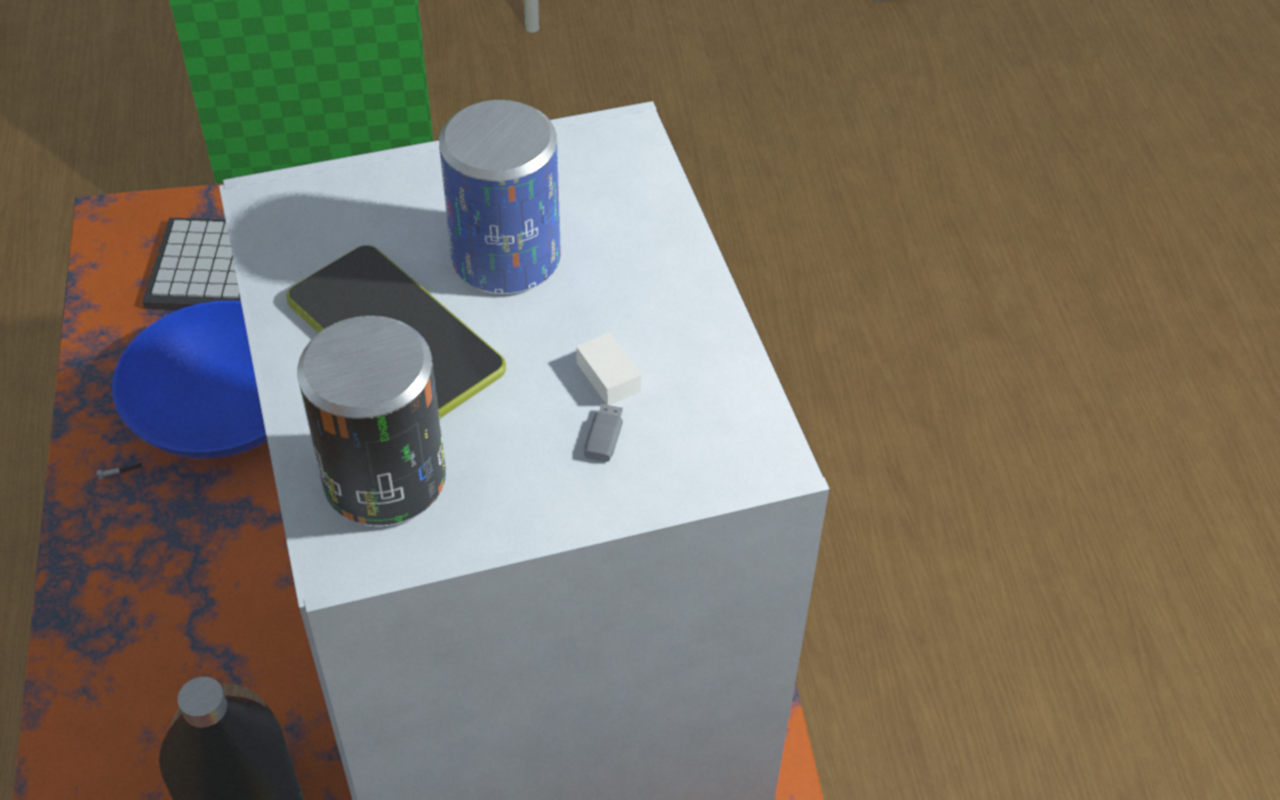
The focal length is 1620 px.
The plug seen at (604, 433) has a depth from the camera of 993 mm.
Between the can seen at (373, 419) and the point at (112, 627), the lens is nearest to the can seen at (373, 419).
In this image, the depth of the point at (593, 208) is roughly 1131 mm.
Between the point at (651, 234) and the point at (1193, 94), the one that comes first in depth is the point at (651, 234).
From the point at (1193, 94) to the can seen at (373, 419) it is 2674 mm.
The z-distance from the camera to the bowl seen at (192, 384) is 1674 mm.
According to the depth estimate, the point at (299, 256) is 1098 mm from the camera.
